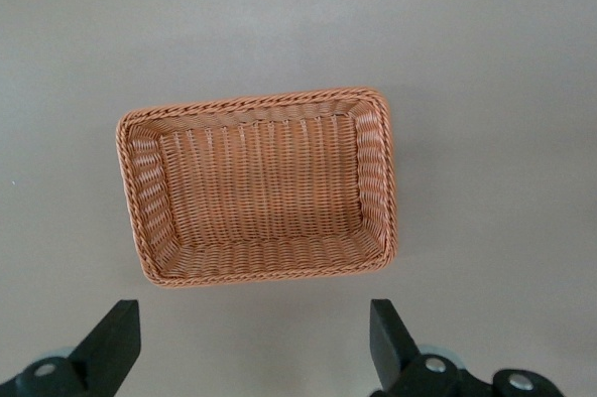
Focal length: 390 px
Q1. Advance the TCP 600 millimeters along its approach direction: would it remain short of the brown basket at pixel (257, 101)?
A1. No

